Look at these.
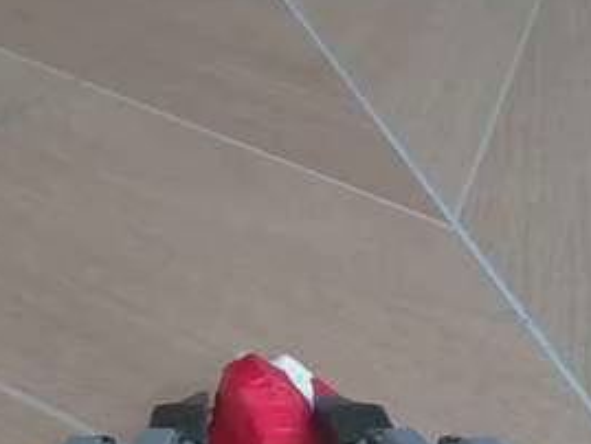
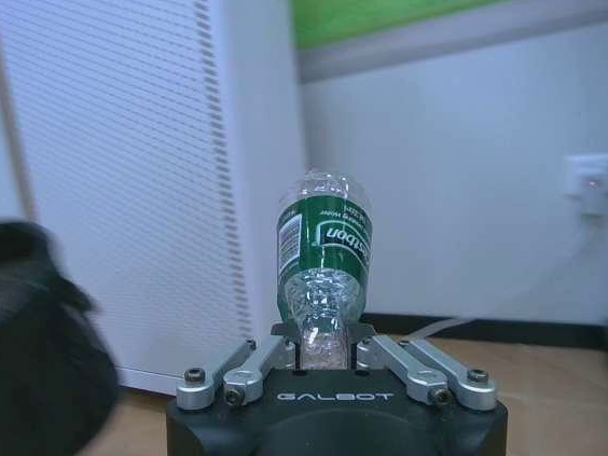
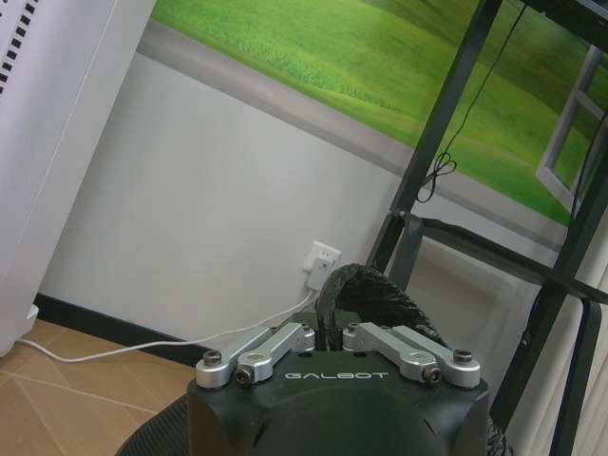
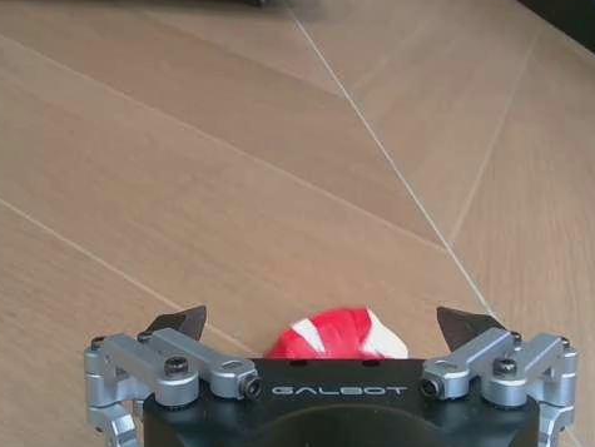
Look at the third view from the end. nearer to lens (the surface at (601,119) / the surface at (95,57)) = The surface at (95,57).
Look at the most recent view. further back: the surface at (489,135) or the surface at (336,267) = The surface at (489,135).
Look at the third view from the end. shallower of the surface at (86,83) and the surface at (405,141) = The surface at (86,83).
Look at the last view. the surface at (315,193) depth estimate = 38 cm.
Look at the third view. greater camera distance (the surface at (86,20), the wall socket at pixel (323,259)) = The wall socket at pixel (323,259).
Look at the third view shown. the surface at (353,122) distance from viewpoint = 100 cm.
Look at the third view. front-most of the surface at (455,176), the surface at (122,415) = The surface at (122,415).
